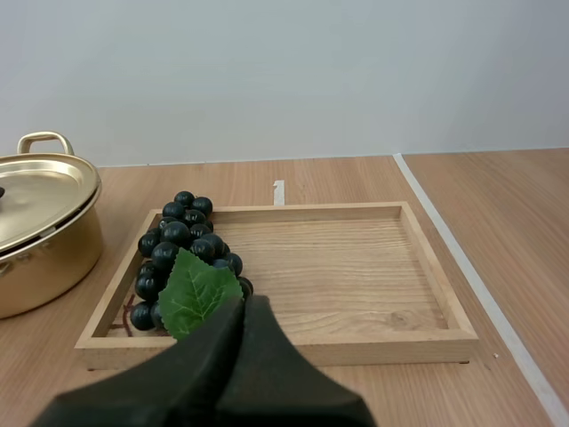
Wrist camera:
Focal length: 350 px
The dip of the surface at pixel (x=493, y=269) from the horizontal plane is 0 deg.
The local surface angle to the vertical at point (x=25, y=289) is 12 deg.
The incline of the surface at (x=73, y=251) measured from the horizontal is 77 deg.
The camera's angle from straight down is 55 deg.
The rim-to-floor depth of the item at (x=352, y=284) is 1.6 centimetres.
